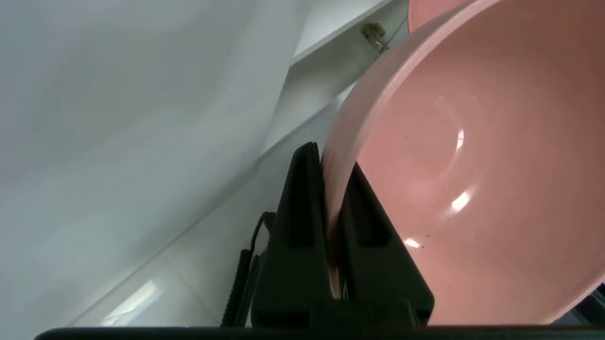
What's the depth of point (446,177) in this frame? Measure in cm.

15.6 cm.

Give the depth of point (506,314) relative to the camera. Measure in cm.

14.1 cm.

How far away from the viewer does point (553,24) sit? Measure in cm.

11.5 cm.

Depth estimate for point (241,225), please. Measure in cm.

62.1 cm.

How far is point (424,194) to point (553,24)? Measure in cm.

8.5 cm.

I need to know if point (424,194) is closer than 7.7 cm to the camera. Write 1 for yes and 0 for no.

0

